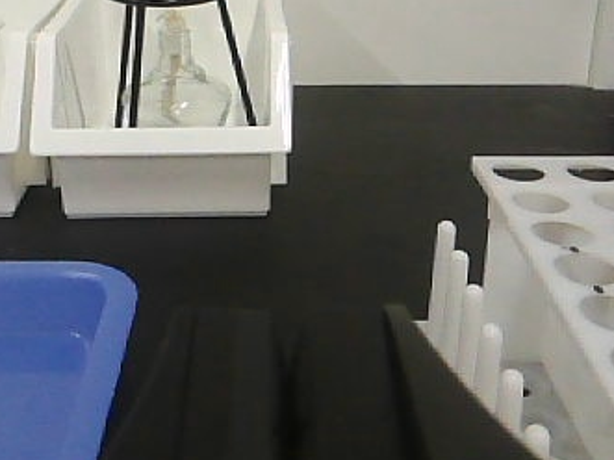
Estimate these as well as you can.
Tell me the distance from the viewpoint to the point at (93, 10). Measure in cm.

roughly 67.8 cm

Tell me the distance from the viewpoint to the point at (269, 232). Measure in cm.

roughly 56.7 cm

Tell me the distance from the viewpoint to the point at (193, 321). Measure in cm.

roughly 10.8 cm

